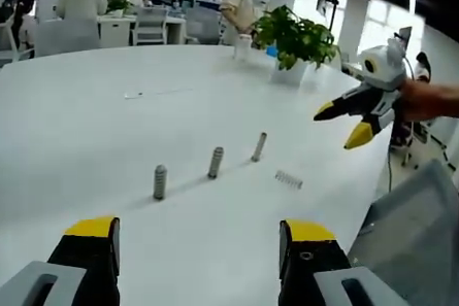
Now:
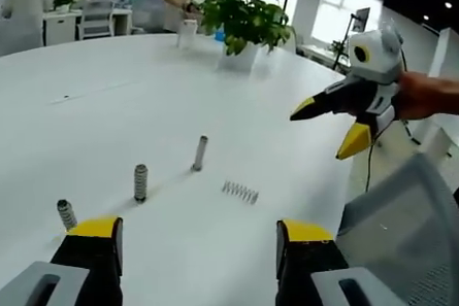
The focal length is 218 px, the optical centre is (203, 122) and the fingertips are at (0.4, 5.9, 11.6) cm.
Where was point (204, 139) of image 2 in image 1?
[264, 135]
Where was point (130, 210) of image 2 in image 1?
[199, 186]
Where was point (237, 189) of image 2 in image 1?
[286, 177]
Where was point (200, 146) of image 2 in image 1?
[260, 141]
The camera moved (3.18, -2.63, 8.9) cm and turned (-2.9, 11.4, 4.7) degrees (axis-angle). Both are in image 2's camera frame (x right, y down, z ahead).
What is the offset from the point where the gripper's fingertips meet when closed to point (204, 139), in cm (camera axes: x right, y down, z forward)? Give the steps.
Same point in image 1: (264, 135)
Lens distortion: small
With the camera's turn undone = (264, 135) rotated by (2.9, -11.4, -4.7) degrees = (219, 121)
Shift in y = 121 − 139 = -18 px
Pixels from centre = 121 − 122 = -1 px
Depth = (focal length × move down − pixels from centre × move ahead) ÷ shift = (218 × (-2.63) − (-1) × 8.9) ÷ (-18) = (-573.34 − (-8.9)) ÷ (-18) = -564.44 ÷ (-18) = 31.4 cm
Right of the camera = (x − centre x) × depth ÷ focal length = (204 − 203) × 31.4 ÷ 218 = 0.1 cm
Down from the camera = (y − centre y) × depth ÷ focal length = (139 − 122) × 31.4 ÷ 218 = 2.4 cm
From the fingertips = (right, down, depth) − fingertips = (0.1, 2.4, 31.4) − (0.4, 5.9, 11.6) = (-0.3, -3.5, 19.8) cm
Between the fingers? no
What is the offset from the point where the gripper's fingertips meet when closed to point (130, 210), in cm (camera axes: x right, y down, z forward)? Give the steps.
Same point in image 1: (199, 186)
Lens distortion: too large to triangulate
Depth ≈ 24.2 cm
Right of the camera ≈ -9.0 cm
Down from the camera ≈ 10.9 cm
From the fingertips = (right, down, depth) − fingertips = (-9.0, 10.9, 24.2) − (0.4, 5.9, 11.6) = (-9.4, 5.0, 12.6) cm
Between the fingers? no
